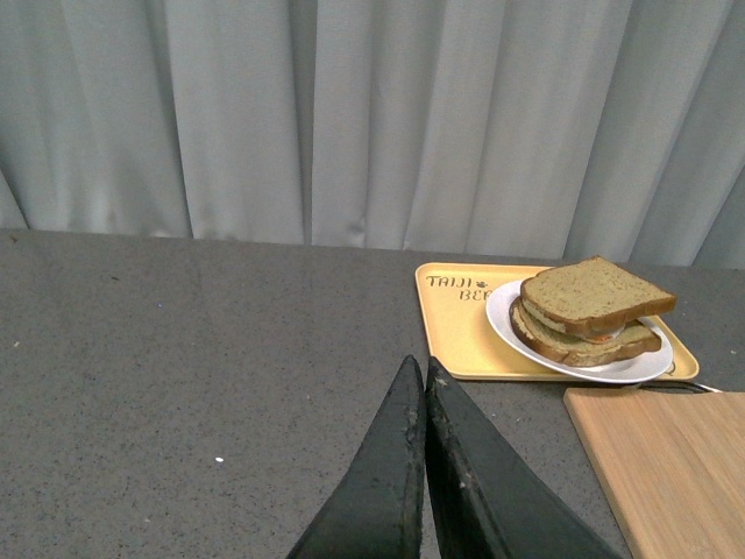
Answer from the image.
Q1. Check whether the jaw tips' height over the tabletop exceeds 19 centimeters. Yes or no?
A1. yes

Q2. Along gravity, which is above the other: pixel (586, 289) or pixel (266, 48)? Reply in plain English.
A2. Pixel (266, 48) is higher.

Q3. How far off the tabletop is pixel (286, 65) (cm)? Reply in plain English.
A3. Its height is 26.1 centimeters.

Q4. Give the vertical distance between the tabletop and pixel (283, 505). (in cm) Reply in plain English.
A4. Its height is 0.0 centimeters.

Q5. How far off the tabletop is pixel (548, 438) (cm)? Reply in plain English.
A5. Its height is 0.0 centimeters.

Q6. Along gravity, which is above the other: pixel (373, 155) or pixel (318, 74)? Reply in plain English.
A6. Pixel (318, 74) is higher.

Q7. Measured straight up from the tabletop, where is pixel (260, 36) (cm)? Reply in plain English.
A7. It's 29.3 centimeters up.

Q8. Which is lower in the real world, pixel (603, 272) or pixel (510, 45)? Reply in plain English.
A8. It's pixel (603, 272).

